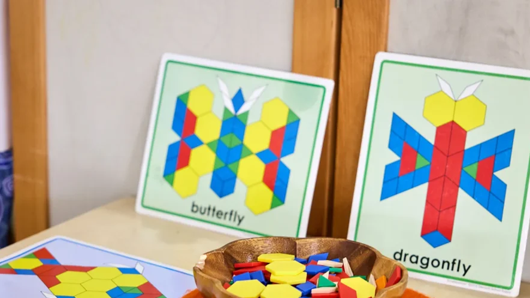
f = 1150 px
| depth to the yellow hexagon block at (281, 294) | 1.44m |
| distance from camera to pixel (175, 75) | 1.99m |
| pixel (265, 164) camera range | 1.89m |
| pixel (139, 32) depth estimate | 2.02m |
